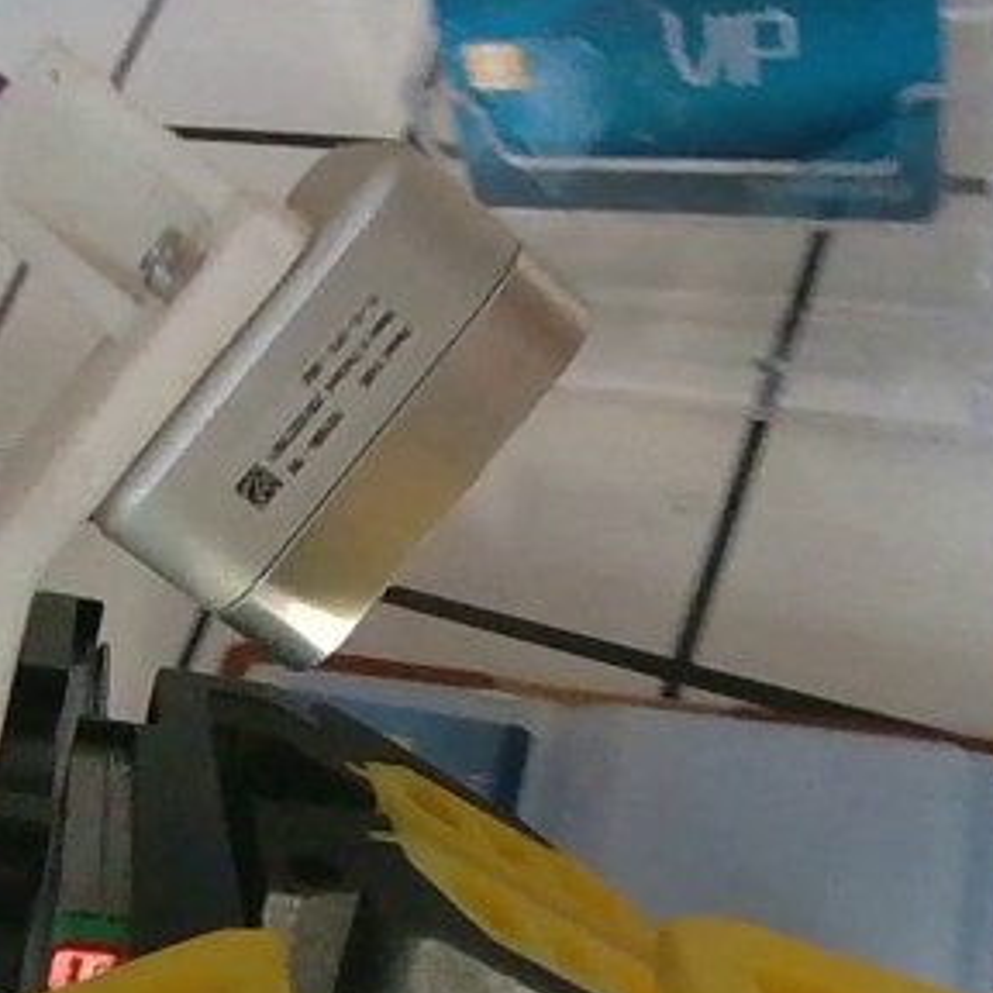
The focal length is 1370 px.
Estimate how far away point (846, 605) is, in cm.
22.3
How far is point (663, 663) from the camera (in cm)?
23.3
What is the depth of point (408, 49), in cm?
31.9
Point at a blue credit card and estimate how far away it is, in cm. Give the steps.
Location: (725, 46)
Edges: (443, 44), (939, 44)
Span in pixels = 939 - 443 = 496 px
Physical span: about 8.3 cm
Distance = focal length * physical span / span in pixels = 1370 * 8.3 / 496 = 22.9 cm
